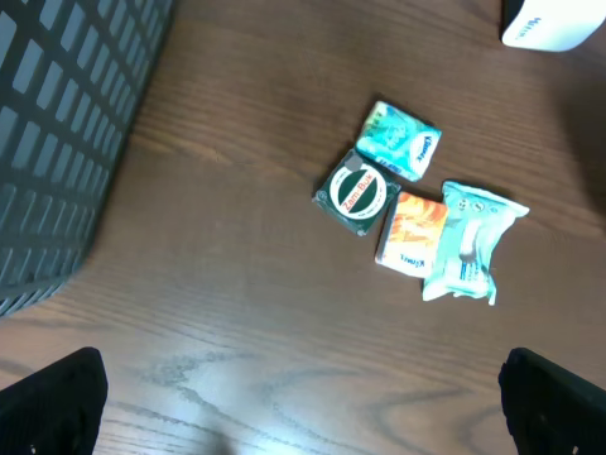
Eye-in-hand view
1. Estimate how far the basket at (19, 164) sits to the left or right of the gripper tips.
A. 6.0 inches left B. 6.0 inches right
A
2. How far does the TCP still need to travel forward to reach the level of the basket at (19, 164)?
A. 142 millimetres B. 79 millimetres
A
